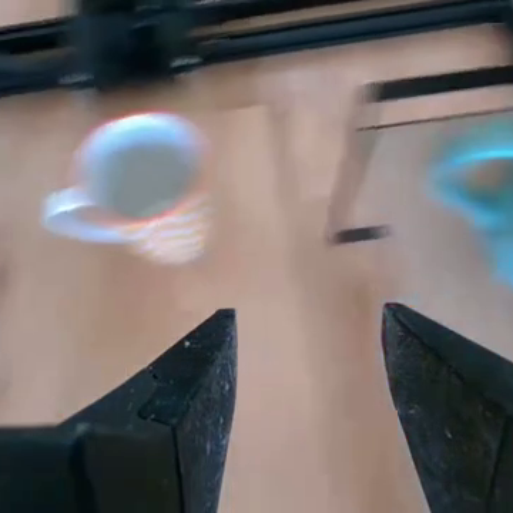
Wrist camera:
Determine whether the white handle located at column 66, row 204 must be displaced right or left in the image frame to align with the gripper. Right
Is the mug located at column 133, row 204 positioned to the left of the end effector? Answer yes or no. Yes
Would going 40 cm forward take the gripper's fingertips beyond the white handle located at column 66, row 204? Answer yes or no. Yes
